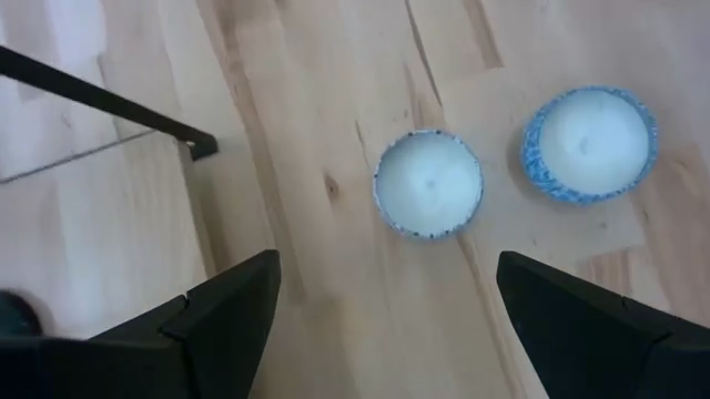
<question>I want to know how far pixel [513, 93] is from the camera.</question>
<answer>21.0 cm.</answer>
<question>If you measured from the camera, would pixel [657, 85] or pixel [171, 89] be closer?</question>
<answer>Pixel [657, 85].</answer>
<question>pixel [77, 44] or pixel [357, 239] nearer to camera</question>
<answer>Pixel [357, 239].</answer>
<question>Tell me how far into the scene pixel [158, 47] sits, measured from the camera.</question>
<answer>25.2 cm.</answer>
